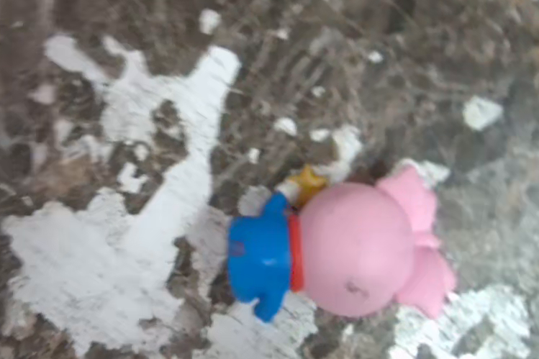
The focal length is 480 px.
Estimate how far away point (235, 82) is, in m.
0.129
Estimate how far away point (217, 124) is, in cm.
13.1
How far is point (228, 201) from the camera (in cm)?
13.3
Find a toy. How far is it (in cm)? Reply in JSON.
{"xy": [355, 250], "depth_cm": 10.4}
